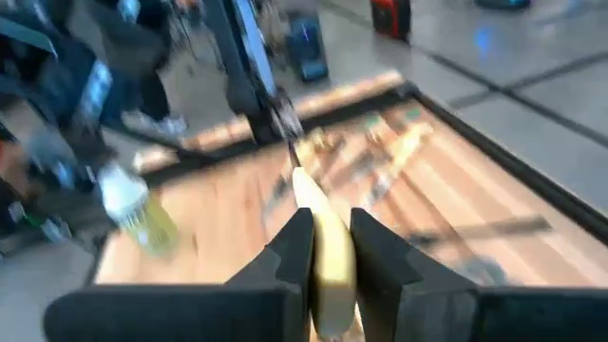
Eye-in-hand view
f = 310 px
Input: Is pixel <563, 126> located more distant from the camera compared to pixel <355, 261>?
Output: yes
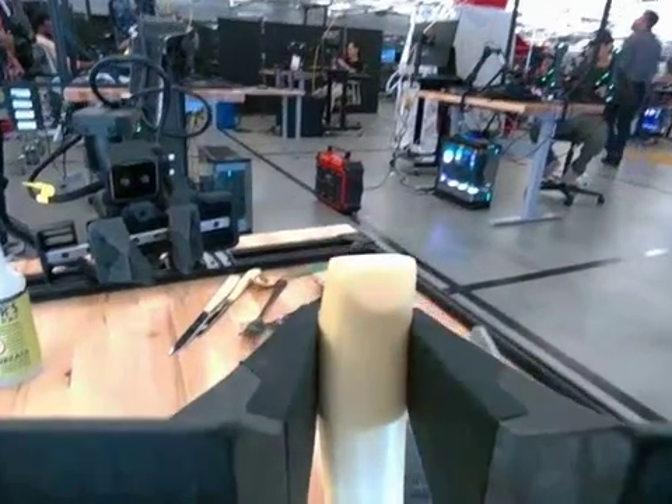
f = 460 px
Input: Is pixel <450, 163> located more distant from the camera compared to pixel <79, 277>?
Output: yes
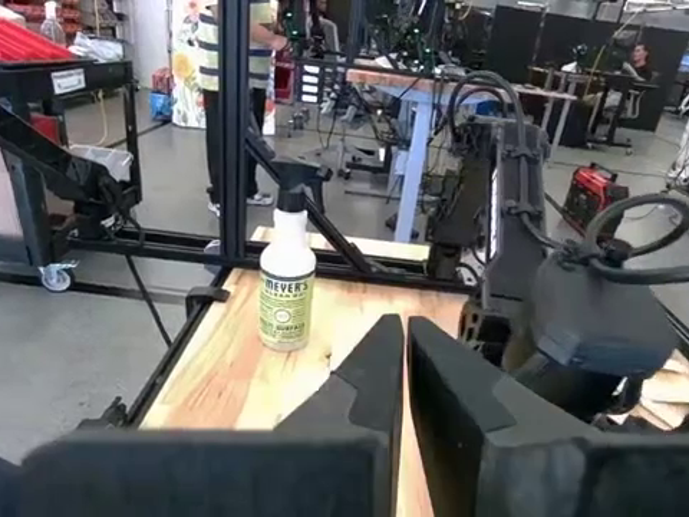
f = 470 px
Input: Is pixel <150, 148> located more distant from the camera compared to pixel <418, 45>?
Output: yes
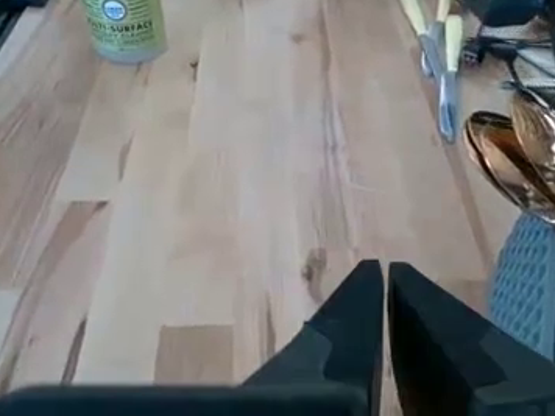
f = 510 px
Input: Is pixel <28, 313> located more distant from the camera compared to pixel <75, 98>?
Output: no
